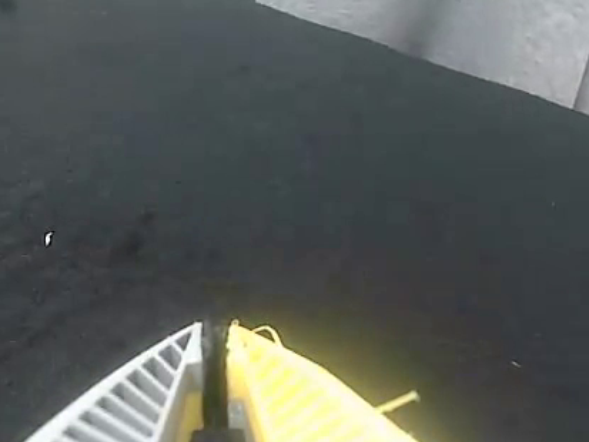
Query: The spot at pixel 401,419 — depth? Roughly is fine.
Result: 24 cm
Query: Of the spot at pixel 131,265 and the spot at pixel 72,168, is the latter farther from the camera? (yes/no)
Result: yes
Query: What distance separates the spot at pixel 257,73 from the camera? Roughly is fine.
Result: 42 cm
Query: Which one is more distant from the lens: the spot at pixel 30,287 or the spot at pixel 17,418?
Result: the spot at pixel 30,287
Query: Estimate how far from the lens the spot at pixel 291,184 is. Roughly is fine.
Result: 34 cm
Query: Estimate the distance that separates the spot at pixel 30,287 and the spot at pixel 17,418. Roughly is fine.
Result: 6 cm
